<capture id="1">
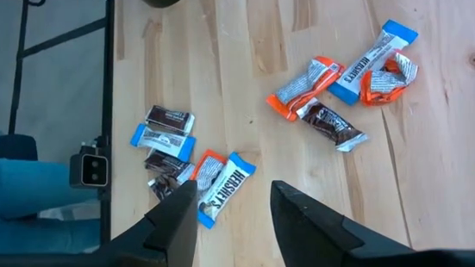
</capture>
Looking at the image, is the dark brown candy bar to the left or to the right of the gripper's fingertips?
right
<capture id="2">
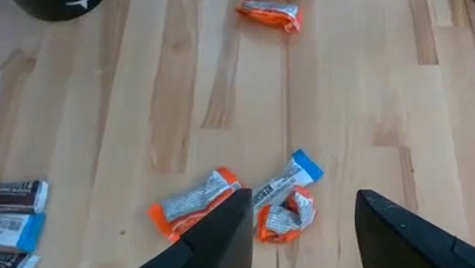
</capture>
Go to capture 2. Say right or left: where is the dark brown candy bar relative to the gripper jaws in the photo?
left
